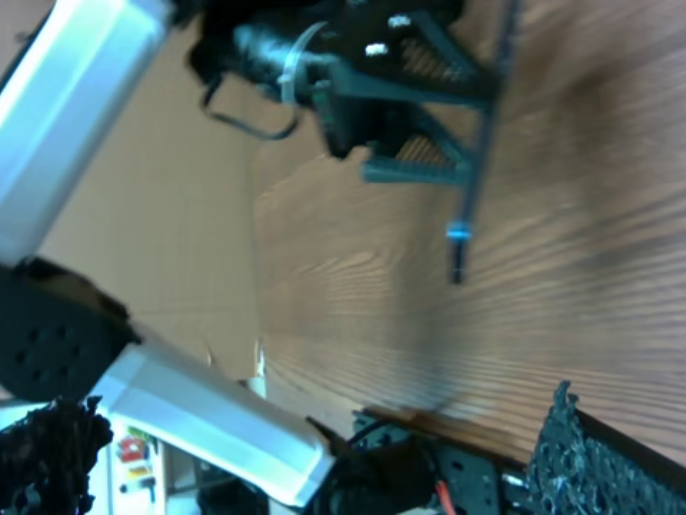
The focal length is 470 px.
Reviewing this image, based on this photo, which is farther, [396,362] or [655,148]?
[396,362]

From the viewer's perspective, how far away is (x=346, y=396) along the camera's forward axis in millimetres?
650

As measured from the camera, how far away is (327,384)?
27.45 inches

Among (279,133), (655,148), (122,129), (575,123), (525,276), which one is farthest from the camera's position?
(122,129)

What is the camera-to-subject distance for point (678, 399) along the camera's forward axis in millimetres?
293

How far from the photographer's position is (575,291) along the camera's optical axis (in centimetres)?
34.9

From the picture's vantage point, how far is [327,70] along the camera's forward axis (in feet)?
0.793

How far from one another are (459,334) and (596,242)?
16.2 cm

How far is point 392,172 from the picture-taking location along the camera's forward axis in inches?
12.43

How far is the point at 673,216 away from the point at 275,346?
0.709 m

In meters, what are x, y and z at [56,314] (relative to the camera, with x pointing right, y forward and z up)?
(-0.163, 0.254, -0.032)

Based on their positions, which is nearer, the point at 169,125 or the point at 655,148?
the point at 655,148

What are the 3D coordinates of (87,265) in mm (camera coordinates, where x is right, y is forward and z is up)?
(-484, 853, -15)

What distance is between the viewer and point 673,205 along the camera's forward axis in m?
0.292

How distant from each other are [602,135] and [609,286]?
10.5 cm

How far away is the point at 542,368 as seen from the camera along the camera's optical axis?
37.5 cm

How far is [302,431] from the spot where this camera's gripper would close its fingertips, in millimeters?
304

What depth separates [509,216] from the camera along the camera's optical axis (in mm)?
400

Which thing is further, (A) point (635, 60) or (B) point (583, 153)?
(B) point (583, 153)

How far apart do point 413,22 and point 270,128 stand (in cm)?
66.9

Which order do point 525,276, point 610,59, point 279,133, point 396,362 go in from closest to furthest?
point 610,59
point 525,276
point 396,362
point 279,133

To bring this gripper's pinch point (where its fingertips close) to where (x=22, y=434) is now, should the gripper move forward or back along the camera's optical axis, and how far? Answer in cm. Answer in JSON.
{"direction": "back", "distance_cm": 2.3}

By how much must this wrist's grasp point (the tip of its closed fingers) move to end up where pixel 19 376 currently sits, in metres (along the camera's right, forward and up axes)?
(-0.177, 0.155, -0.032)

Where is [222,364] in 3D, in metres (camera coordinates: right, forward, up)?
(-0.251, 0.952, -0.221)

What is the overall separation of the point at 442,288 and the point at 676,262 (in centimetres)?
21.2

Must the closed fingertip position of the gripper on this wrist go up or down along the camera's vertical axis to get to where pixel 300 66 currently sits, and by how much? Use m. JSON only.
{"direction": "up", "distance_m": 0.144}

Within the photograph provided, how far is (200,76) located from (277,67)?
82 mm
